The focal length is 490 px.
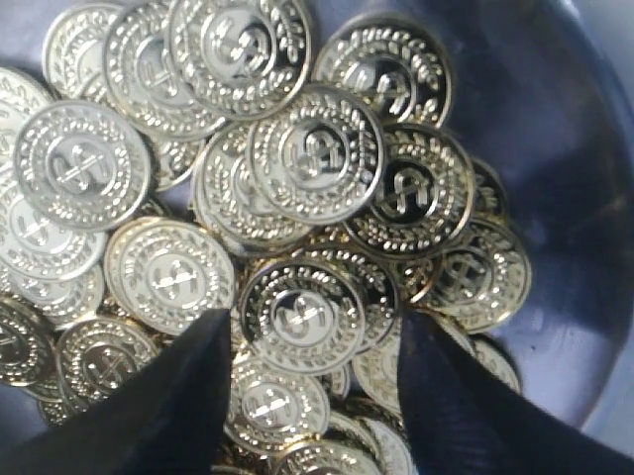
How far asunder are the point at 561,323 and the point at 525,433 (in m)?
0.067

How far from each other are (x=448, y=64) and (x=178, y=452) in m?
0.095

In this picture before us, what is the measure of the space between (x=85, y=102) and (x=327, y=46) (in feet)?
0.203

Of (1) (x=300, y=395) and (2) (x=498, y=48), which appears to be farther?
(1) (x=300, y=395)

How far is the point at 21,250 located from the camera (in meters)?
0.135

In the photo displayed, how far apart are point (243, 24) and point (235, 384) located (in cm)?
9.7

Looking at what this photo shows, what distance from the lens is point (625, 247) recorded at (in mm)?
116

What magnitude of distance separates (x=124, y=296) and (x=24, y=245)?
0.098 ft

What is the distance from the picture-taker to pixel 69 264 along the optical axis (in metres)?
0.135

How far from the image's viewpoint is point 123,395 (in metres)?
0.078

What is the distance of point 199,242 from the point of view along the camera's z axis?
12.9 centimetres

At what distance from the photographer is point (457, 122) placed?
11.6 cm

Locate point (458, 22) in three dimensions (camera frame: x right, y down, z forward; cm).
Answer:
(3.1, -4.3, 10.9)

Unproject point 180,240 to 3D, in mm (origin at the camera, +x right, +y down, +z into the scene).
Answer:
(-36, 7, 130)

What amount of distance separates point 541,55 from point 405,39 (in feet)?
0.096

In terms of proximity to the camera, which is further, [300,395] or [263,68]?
[300,395]

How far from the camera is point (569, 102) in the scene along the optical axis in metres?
0.109

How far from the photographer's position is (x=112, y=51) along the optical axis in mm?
119

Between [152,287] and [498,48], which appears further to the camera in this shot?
[152,287]

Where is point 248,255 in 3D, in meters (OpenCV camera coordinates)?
(-0.018, 0.011, 0.130)

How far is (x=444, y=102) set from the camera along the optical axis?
0.372 ft
